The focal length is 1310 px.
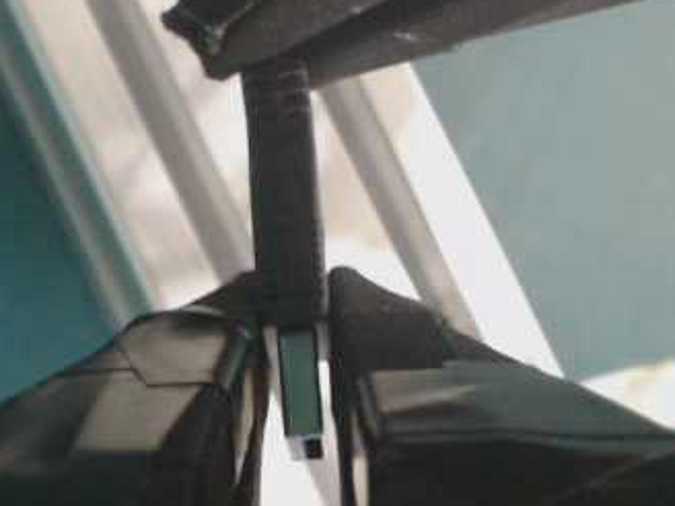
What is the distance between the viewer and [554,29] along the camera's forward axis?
0.256m

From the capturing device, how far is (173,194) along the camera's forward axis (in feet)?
0.611

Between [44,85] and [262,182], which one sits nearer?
[262,182]

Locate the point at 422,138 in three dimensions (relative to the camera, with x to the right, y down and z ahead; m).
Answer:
(0.013, -0.017, 0.200)

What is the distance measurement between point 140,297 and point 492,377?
9.0 centimetres

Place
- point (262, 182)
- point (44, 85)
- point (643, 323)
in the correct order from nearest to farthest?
point (262, 182)
point (44, 85)
point (643, 323)

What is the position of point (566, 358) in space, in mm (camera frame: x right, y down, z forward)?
(42, 20, 244)

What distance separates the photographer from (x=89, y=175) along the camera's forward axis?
0.183m

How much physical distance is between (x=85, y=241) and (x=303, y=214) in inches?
1.99

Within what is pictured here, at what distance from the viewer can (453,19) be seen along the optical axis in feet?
0.386

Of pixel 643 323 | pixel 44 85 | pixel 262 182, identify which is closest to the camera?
pixel 262 182

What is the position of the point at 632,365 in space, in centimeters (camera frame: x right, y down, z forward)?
(5.6, 2.1, 24.8)

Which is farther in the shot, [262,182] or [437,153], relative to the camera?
[437,153]

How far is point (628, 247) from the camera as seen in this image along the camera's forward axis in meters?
0.253

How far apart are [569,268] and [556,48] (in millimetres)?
43

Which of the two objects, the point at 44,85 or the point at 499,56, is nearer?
the point at 44,85

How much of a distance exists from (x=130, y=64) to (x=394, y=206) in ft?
0.145

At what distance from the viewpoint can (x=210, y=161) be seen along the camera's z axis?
189 millimetres

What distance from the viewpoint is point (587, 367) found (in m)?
0.245

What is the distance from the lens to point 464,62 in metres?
0.249

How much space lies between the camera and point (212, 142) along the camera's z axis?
189 millimetres

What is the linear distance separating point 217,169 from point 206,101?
10mm
